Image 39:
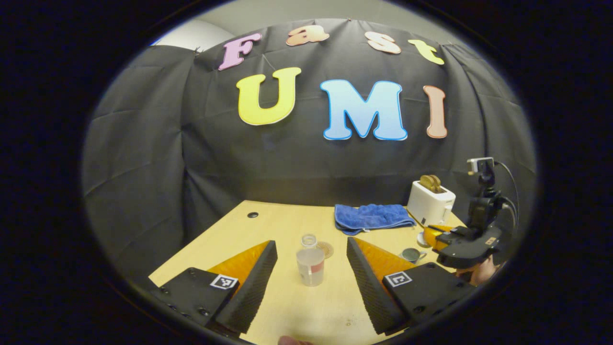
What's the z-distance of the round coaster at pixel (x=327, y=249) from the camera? It's roughly 47.4 cm from the lens.
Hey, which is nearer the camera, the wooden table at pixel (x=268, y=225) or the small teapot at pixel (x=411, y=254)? The small teapot is the nearer one.
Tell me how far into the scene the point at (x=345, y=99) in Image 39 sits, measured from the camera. Its depth is about 58.3 cm.
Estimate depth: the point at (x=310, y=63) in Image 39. The depth is 55.7 cm.
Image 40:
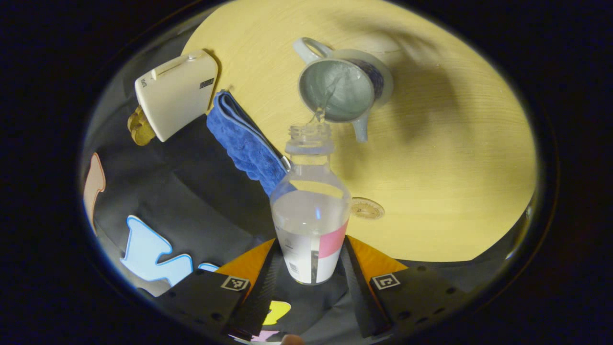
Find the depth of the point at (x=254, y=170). The camera is 40.2 cm from the point at (x=254, y=170).
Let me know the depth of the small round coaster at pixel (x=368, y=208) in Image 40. Its depth is about 34.6 cm.
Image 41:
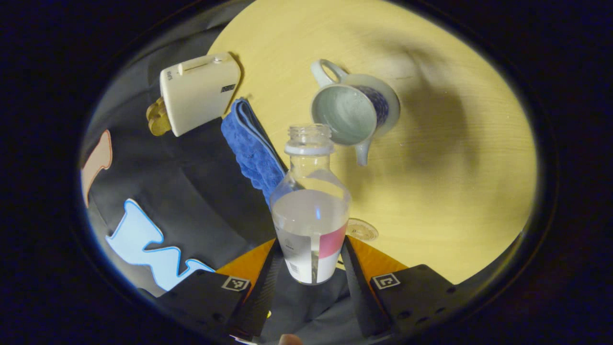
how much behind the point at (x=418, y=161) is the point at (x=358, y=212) Roughly 13.7 cm.
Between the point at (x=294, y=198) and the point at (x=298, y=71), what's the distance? It comes to 22.5 cm.
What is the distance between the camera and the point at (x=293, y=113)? Depth: 26.0 cm.
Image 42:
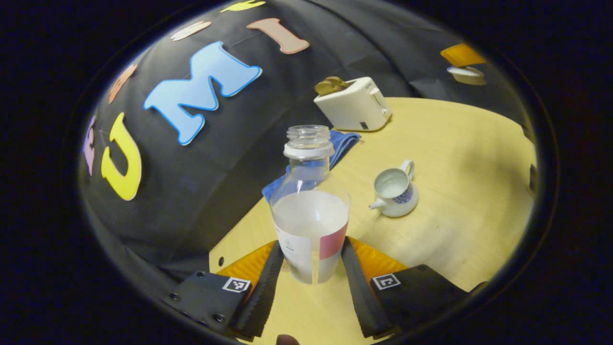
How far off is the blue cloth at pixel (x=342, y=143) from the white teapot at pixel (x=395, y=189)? Best guess: 25.6 cm.
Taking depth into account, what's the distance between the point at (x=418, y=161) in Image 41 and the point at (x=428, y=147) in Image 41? 3.0 cm or so.
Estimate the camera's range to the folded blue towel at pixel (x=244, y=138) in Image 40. 31.8 cm from the camera.
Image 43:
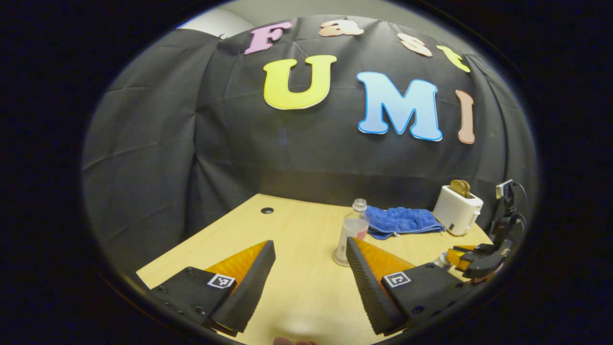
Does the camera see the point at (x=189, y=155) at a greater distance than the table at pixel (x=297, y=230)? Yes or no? Yes
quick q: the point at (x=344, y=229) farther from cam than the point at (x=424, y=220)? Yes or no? No
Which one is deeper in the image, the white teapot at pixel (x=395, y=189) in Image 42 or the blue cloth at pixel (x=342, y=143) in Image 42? The blue cloth is further.
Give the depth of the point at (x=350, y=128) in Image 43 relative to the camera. That's 56.5 cm.
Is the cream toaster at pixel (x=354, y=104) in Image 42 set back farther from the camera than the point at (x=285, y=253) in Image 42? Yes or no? Yes
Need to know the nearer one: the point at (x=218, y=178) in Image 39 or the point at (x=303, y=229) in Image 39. It looks like the point at (x=303, y=229) in Image 39 is nearer.
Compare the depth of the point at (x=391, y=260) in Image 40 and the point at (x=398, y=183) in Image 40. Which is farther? The point at (x=398, y=183) in Image 40 is more distant.
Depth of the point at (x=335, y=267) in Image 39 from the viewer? 38.4 cm from the camera.
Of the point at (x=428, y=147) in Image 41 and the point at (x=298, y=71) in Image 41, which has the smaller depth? That's the point at (x=428, y=147) in Image 41.
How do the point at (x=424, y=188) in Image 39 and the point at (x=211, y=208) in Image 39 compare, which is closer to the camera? The point at (x=424, y=188) in Image 39 is in front.
